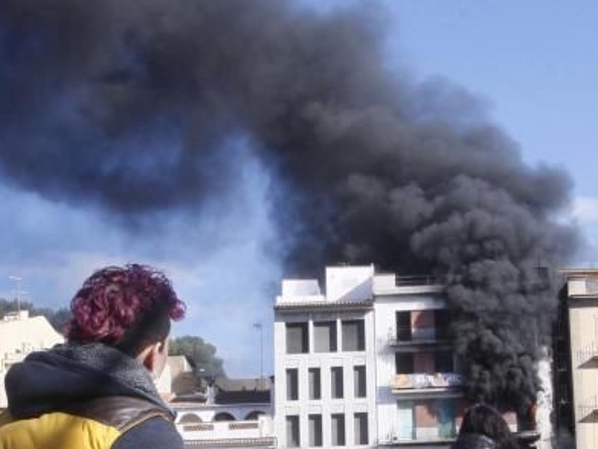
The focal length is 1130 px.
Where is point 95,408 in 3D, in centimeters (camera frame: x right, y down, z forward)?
(-37, 33, 199)

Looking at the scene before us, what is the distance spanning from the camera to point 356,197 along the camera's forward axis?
6038 cm

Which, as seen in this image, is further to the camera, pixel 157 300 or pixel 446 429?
pixel 446 429

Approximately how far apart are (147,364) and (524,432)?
51.9 metres

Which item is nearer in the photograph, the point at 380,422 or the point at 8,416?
the point at 8,416

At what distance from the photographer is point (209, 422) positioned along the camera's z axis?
167 ft

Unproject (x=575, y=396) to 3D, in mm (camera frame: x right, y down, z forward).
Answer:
(12091, 7563, 50112)

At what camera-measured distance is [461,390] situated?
50.9 meters

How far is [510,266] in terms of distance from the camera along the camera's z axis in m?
53.1

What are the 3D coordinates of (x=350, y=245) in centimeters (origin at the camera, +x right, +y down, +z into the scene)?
(267, 113, 6033)

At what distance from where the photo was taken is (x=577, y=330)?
51.0 m

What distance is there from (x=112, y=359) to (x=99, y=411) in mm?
123

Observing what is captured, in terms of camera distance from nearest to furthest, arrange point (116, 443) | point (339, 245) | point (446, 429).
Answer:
point (116, 443) < point (446, 429) < point (339, 245)

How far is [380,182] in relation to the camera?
200ft

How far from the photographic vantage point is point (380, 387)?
169ft

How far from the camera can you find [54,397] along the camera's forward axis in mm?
2003

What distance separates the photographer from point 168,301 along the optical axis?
7.36 feet

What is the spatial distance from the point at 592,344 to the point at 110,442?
50748mm

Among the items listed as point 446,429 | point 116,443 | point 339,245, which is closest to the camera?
point 116,443

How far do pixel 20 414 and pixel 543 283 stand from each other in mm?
53167

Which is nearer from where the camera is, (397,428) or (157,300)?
(157,300)

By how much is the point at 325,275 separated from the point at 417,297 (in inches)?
213

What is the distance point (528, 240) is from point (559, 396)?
7652 mm
